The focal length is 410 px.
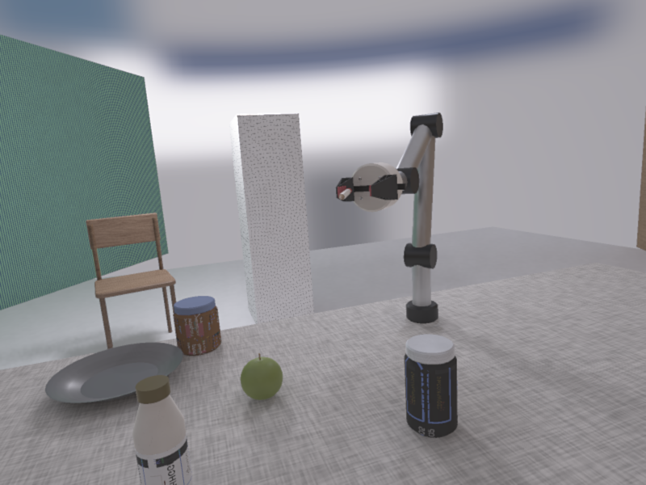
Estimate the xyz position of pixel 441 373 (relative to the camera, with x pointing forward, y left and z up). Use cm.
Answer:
(48.3, -14.1, -15.5)

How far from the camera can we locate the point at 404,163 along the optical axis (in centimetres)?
80.9

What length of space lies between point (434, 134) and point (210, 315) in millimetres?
587

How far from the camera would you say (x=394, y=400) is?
0.590 meters

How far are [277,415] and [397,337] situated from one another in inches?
12.57

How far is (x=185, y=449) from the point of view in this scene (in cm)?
39.9

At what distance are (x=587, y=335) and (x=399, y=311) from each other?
0.369 m

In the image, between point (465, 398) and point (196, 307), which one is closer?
point (465, 398)

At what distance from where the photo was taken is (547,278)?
112.4 centimetres

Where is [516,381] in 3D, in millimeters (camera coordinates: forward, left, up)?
(619, -295, -211)

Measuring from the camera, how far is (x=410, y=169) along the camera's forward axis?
2.577 ft

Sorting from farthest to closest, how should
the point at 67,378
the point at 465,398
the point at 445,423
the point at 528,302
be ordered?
the point at 528,302 → the point at 67,378 → the point at 465,398 → the point at 445,423

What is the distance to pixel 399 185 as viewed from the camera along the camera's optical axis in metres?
0.635

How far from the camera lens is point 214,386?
0.665 meters

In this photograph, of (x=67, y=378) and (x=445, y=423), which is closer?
(x=445, y=423)

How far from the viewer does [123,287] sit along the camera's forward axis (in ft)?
7.849

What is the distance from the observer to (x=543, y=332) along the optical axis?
0.782m

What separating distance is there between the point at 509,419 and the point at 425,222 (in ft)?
1.393

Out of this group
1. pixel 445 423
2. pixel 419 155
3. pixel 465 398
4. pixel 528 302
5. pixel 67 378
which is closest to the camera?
pixel 445 423

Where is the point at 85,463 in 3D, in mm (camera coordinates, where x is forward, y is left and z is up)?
(502, 293, -273)

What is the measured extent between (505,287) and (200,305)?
0.775 metres

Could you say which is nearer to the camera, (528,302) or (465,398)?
(465,398)

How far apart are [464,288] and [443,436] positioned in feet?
2.115
